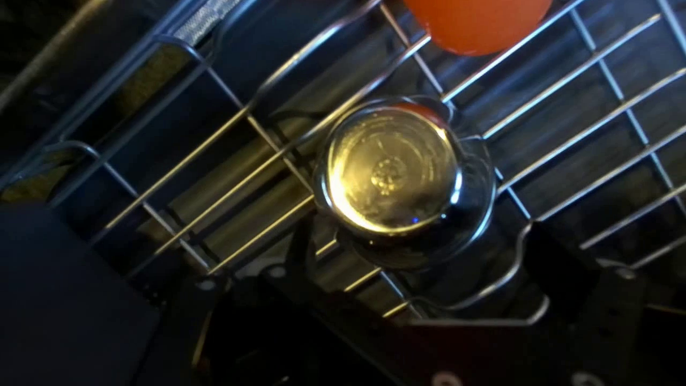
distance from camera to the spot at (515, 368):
0.08 meters
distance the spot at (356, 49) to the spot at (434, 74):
0.05 meters
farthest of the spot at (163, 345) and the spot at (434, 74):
The spot at (434, 74)
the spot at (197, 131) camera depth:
0.23 meters
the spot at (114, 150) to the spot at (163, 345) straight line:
0.18 meters
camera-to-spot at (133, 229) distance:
0.25 meters
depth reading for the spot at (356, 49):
0.22 meters
